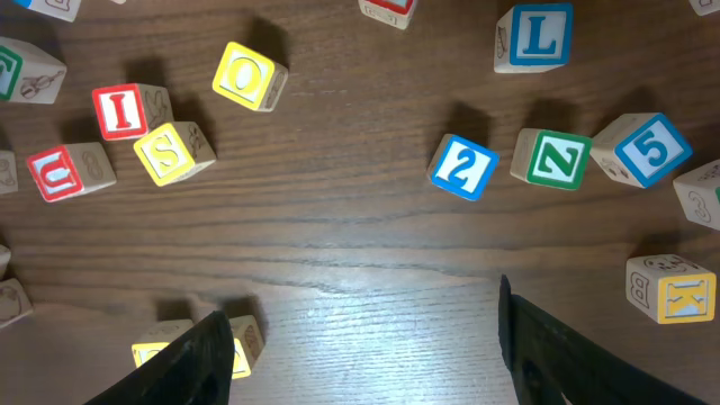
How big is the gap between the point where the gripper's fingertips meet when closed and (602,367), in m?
0.055

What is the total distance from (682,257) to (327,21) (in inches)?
10.72

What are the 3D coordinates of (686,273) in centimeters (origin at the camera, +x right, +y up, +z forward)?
(19.1, -4.2, 20.8)

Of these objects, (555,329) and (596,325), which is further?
(596,325)

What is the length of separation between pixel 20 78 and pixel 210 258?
158 mm

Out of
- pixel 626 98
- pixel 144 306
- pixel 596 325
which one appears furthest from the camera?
pixel 144 306

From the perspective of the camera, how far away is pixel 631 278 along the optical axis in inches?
9.18

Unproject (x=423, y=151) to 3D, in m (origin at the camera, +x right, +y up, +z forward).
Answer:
(0.043, 0.032, 0.235)

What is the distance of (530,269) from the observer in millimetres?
245

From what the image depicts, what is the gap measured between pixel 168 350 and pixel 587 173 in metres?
0.246

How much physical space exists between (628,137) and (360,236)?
0.164m

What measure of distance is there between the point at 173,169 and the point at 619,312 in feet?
1.004

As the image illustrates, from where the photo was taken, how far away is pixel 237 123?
241 mm

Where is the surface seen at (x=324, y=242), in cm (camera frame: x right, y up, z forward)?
(-2.2, -2.9, 25.4)

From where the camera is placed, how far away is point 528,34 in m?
0.187

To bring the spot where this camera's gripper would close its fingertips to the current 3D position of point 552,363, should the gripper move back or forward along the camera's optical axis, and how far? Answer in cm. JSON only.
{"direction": "back", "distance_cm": 2.4}

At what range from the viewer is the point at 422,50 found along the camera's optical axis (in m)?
0.222

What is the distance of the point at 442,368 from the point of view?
0.266 m

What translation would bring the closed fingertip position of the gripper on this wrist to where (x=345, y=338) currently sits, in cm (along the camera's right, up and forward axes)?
(-0.7, -6.6, 17.3)

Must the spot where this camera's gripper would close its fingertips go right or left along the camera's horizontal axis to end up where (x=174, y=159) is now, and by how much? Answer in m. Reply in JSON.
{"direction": "left", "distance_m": 0.109}

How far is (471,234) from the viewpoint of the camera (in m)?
0.244

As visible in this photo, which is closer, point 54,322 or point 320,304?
point 320,304

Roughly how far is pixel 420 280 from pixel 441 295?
0.018 metres

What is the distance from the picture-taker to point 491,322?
0.255 m

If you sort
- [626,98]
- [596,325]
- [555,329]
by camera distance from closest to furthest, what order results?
[555,329] → [626,98] → [596,325]

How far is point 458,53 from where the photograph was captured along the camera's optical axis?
221 mm
